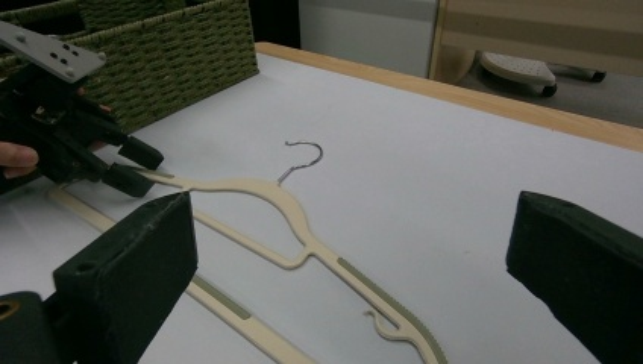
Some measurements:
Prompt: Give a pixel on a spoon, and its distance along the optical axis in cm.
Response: This photo doesn't show any spoon.

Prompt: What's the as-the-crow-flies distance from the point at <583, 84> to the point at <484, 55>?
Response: roughly 51.8 cm

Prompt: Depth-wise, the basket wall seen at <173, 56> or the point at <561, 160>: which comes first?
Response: the point at <561, 160>

